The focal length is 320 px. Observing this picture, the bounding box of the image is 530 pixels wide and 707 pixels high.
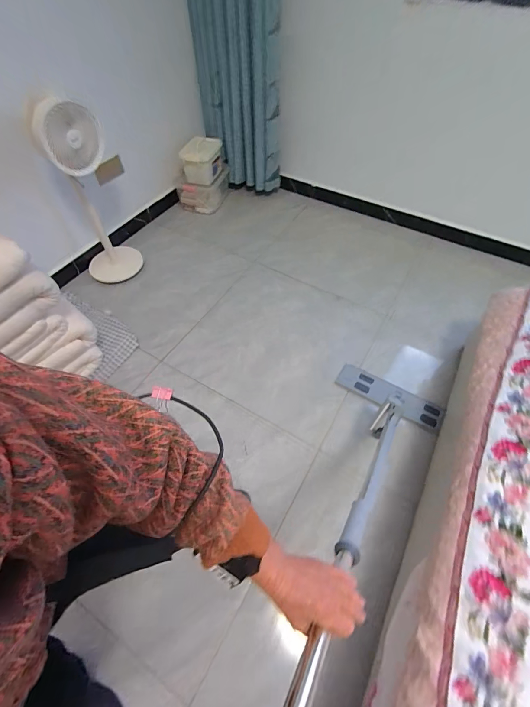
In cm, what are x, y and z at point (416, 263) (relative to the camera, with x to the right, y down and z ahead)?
(91.6, -54.2, 190.6)

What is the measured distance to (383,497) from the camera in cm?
112.6

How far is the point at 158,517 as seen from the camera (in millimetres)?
297

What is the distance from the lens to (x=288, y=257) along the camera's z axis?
1927 mm

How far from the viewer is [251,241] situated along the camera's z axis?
205.9 centimetres

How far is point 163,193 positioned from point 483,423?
7.487ft

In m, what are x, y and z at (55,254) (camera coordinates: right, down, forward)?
(-1.137, -0.535, 1.716)

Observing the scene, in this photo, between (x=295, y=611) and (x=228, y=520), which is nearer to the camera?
(x=228, y=520)

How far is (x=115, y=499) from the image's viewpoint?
0.746ft

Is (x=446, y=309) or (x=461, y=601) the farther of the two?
(x=446, y=309)

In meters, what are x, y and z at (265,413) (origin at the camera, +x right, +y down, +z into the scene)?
(0.003, 0.252, 1.336)

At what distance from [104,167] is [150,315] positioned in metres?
0.772

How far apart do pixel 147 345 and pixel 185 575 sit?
104.1 centimetres

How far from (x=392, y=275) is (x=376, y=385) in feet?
2.633

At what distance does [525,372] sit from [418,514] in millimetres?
576

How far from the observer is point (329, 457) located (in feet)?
4.020

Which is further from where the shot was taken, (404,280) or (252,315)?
(404,280)

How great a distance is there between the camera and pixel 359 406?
134.4 cm

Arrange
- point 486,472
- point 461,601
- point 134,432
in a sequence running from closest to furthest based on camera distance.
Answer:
point 134,432
point 461,601
point 486,472

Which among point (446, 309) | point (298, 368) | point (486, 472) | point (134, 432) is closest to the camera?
point (134, 432)

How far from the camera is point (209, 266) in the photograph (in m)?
1.838

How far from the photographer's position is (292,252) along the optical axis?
1959 mm

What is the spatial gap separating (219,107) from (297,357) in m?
1.966
